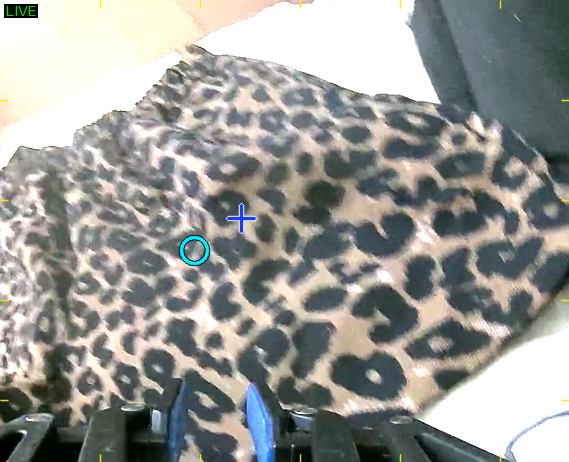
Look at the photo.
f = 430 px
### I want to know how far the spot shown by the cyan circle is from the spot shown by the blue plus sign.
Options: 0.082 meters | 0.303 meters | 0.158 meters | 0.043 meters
0.043 meters

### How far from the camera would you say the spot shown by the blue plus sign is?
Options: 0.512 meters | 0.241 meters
0.241 meters

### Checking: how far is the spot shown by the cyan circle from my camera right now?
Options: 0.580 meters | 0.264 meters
0.264 meters

